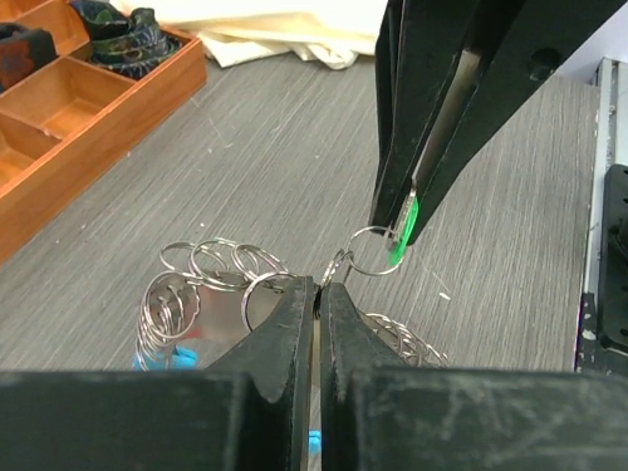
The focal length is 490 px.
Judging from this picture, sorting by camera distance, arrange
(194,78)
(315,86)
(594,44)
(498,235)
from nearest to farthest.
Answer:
(498,235), (194,78), (315,86), (594,44)

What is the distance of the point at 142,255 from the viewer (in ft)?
1.214

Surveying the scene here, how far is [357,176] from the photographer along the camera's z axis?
436mm

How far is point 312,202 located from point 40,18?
34.7 cm

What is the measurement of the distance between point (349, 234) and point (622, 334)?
20.9 centimetres

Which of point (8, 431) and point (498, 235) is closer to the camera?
point (8, 431)

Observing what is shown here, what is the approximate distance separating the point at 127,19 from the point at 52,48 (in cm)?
7.0

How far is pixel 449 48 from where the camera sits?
0.431 ft

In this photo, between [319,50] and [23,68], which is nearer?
[23,68]

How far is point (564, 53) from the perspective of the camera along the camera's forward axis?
0.125 metres

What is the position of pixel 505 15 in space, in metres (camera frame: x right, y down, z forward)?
(0.050, -0.057, 0.126)

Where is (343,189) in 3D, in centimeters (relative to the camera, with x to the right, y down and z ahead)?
(2.6, -4.0, 42.6)

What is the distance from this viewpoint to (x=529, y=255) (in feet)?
1.281

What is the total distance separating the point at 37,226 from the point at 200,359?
23.0 centimetres

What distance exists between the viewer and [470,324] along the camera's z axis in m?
0.348

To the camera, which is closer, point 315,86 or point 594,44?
point 315,86

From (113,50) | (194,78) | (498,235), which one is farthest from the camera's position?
(194,78)

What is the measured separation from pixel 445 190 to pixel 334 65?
407 millimetres

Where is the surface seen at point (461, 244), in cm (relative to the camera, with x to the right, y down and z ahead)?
(11.8, 0.7, 39.4)

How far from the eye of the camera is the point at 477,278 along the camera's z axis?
37.4 centimetres

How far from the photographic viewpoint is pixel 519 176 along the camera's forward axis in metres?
0.449

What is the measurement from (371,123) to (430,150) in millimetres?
335

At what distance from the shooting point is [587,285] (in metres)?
0.375
